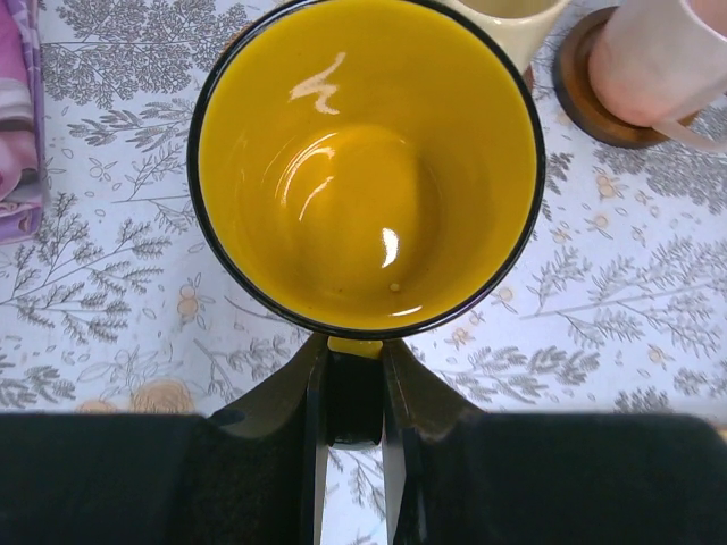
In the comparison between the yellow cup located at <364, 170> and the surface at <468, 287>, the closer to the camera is the surface at <468, 287>.
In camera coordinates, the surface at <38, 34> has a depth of 12.2 inches.
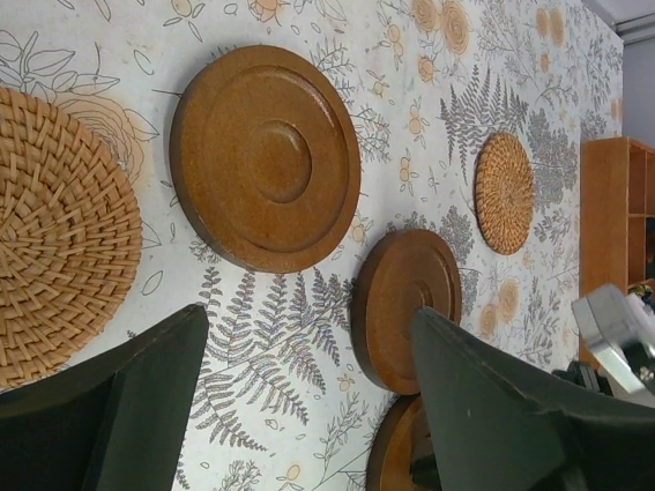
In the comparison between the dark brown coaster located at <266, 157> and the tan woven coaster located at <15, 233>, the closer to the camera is the tan woven coaster.
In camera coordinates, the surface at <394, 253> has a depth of 11.0 inches.
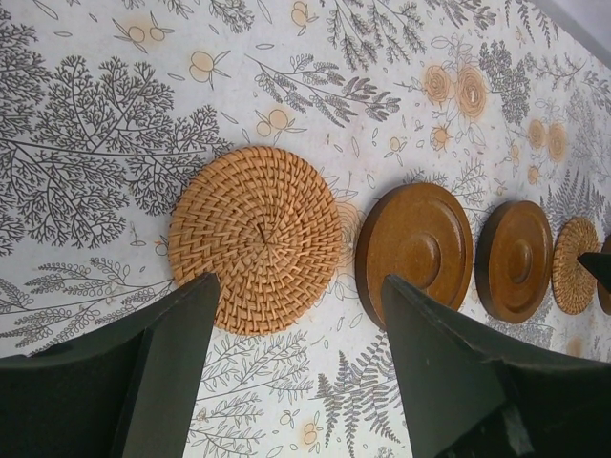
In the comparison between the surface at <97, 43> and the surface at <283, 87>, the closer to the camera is the surface at <97, 43>.
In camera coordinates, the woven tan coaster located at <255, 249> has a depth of 7.6 inches.
